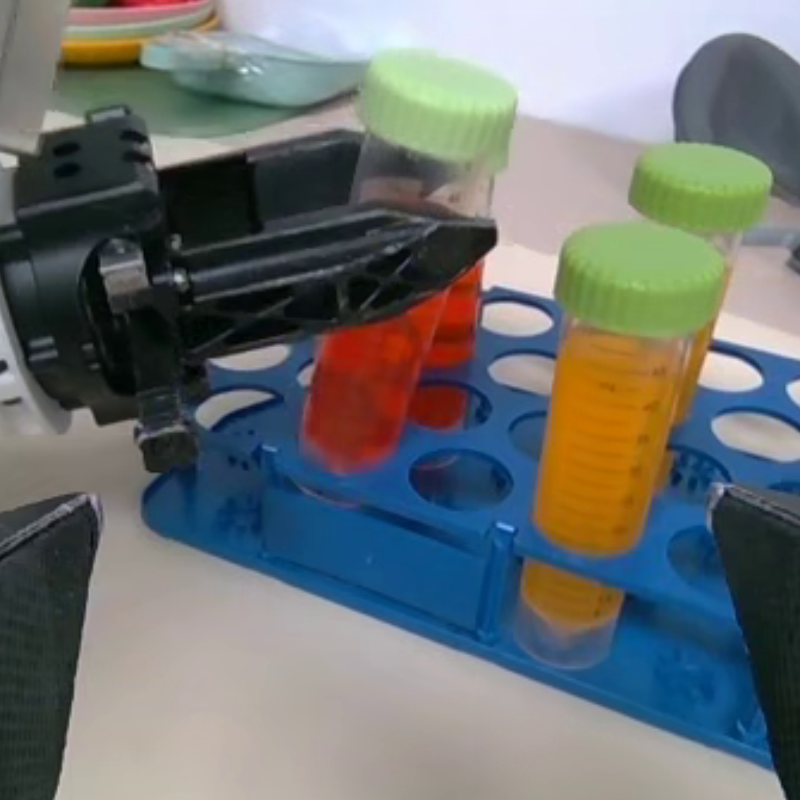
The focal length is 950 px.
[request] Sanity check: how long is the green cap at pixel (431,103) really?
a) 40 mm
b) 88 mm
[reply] a
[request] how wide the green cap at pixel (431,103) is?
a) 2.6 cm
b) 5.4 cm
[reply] a
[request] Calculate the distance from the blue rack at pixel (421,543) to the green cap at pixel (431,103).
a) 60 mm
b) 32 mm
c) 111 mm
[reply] c
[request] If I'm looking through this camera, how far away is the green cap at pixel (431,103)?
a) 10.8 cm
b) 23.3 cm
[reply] b
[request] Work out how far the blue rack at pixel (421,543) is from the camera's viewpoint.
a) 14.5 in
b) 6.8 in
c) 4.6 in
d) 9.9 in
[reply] d
